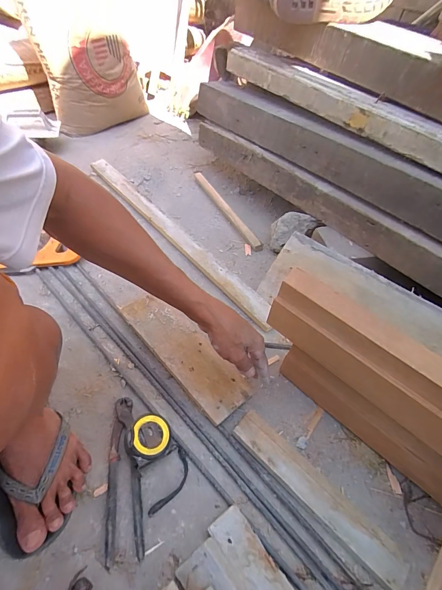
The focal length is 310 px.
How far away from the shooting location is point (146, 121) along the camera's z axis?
1165 millimetres

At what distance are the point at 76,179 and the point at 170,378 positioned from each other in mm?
376

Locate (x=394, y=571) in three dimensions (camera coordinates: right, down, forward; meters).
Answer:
(0.236, 0.377, 0.419)

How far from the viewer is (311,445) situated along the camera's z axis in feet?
1.743

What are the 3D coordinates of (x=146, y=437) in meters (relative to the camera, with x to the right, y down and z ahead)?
(-0.114, 0.217, 0.468)

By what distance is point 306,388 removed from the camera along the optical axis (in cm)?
57.0

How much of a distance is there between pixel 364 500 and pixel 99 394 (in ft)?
1.552

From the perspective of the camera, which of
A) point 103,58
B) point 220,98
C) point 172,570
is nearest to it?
point 172,570

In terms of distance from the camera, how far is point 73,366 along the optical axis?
575mm

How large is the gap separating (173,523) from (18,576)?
207 millimetres

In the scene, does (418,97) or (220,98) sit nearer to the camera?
(418,97)

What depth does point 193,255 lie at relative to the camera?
0.743 meters

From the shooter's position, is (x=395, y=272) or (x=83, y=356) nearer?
(x=83, y=356)

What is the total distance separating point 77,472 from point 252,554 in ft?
0.904

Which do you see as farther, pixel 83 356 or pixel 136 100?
pixel 136 100

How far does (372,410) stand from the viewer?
45.2 cm

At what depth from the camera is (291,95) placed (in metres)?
0.736

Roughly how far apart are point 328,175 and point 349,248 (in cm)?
17.0

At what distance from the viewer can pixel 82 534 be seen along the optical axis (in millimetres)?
438

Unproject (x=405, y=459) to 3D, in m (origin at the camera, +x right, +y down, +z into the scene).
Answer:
(0.284, 0.253, 0.473)

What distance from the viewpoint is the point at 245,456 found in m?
0.505

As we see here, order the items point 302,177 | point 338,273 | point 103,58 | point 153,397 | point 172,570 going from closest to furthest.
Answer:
point 172,570, point 153,397, point 338,273, point 302,177, point 103,58

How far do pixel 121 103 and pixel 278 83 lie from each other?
0.580 meters
